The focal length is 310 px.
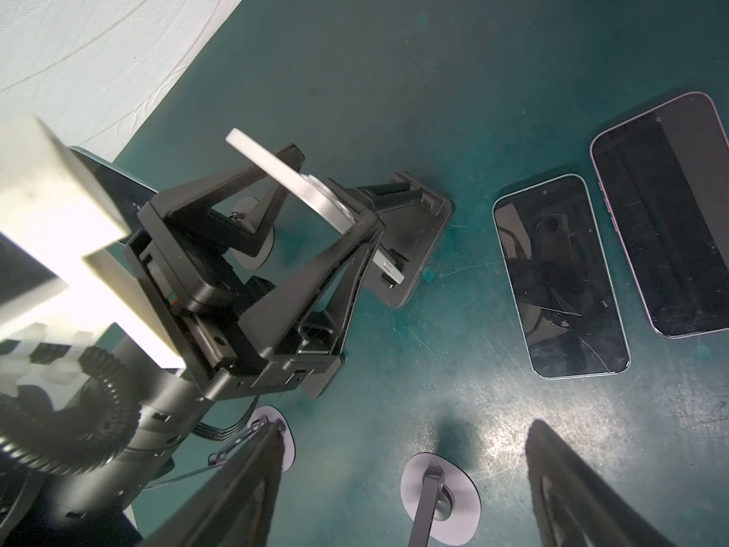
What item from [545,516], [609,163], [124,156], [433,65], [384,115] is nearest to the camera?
[545,516]

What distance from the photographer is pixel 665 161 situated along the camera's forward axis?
7.14 inches

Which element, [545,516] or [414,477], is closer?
[545,516]

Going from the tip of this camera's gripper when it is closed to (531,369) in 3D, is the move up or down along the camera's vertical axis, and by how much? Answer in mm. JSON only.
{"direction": "down", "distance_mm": 30}

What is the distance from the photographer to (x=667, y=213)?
0.184m

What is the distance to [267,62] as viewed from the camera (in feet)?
1.246

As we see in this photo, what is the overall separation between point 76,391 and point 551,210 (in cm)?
29.9

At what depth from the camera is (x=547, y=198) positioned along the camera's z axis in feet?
0.743

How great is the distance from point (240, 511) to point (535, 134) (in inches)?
10.86

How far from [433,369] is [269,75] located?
368mm

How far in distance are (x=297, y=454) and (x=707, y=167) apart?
48.1cm

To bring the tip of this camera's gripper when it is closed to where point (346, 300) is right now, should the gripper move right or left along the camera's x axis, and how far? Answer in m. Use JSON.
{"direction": "left", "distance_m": 0.021}

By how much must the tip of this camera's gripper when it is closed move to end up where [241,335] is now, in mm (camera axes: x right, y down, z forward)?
(-71, -19, 67)

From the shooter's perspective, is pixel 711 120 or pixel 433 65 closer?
pixel 711 120

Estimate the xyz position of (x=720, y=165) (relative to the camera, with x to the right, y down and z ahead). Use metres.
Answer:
(0.228, -0.065, 0.166)

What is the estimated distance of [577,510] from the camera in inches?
2.44

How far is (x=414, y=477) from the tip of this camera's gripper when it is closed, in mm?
276

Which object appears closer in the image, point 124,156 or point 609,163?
point 609,163

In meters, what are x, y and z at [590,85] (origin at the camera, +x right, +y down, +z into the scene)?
(0.170, -0.132, 0.207)

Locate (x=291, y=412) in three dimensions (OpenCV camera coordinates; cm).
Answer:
(-8.8, 16.5, 41.1)

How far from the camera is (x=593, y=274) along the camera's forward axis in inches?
8.41

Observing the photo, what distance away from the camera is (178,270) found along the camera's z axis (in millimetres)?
157

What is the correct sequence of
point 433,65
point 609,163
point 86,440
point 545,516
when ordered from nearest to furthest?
point 545,516
point 86,440
point 609,163
point 433,65

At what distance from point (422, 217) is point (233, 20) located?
0.357 m

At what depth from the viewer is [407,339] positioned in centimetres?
31.1

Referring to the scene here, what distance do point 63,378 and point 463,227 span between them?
10.27 inches

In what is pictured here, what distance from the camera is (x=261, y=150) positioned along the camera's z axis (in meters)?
0.142
